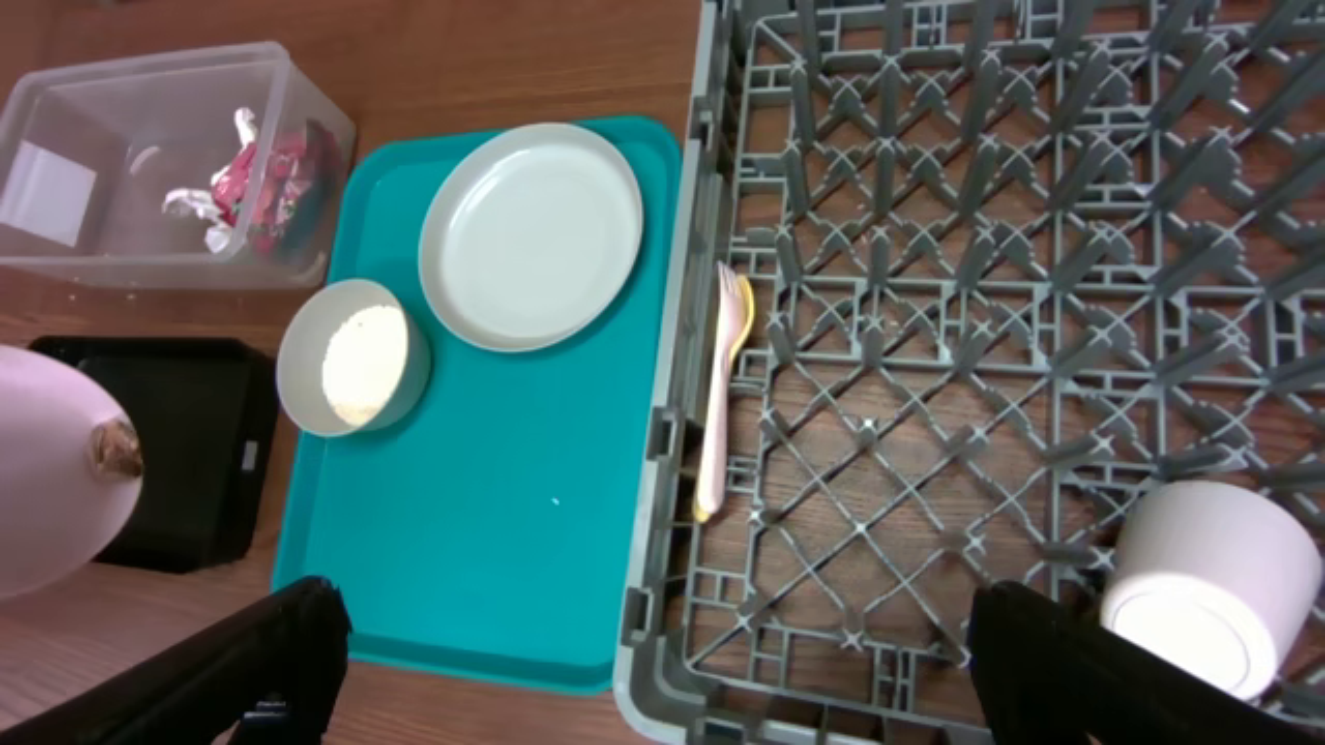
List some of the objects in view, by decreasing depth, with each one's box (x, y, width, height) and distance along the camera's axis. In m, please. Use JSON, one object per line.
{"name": "clear plastic container", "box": [0, 43, 354, 247], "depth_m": 0.663}
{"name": "black plastic tray", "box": [29, 337, 248, 236], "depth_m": 0.585}
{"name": "wrapped candy", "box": [164, 110, 176, 147], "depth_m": 0.565}
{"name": "white bowl", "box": [275, 279, 156, 158], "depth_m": 0.529}
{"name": "white oval plate", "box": [420, 124, 222, 228], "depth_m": 0.527}
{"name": "teal tray", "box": [273, 118, 408, 575], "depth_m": 0.483}
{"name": "pink plate", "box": [0, 346, 141, 252], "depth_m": 0.469}
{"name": "gray plastic dish rack", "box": [615, 0, 710, 743], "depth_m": 0.413}
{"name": "white cup", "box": [1101, 480, 222, 219], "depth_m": 0.261}

